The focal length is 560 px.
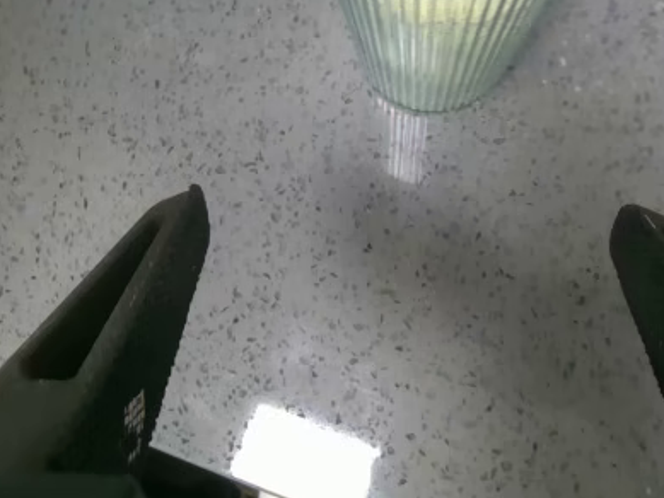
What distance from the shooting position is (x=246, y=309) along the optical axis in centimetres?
24.8

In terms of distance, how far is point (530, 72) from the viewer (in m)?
0.244

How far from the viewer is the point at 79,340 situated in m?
0.085

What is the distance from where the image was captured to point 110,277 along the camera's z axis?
93 mm

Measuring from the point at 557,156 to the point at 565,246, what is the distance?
0.132ft

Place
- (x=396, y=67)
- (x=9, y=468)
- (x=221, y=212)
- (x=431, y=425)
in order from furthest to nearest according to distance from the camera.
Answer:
(x=221, y=212)
(x=431, y=425)
(x=396, y=67)
(x=9, y=468)

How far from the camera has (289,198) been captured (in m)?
0.252

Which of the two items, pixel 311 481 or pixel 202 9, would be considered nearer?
pixel 311 481

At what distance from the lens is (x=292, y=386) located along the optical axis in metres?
0.241

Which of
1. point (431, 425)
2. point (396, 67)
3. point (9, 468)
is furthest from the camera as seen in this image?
point (431, 425)

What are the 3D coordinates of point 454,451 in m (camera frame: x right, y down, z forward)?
(0.052, 0.084, 0.229)

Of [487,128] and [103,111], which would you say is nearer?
[487,128]

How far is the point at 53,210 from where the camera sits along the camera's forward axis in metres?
0.266

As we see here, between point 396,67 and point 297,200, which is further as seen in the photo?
point 297,200

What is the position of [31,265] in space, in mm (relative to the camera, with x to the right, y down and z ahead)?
(-139, 7, 264)

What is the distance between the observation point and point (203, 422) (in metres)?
0.245

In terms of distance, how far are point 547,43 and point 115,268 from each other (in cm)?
22.3

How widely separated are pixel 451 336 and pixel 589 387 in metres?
0.061

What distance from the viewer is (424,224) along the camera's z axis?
9.54 inches

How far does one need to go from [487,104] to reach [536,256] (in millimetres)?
71

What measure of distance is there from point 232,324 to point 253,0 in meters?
0.153

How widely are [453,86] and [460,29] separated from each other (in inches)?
1.97

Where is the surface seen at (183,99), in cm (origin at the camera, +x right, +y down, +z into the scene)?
(-6.9, -7.0, 26.4)
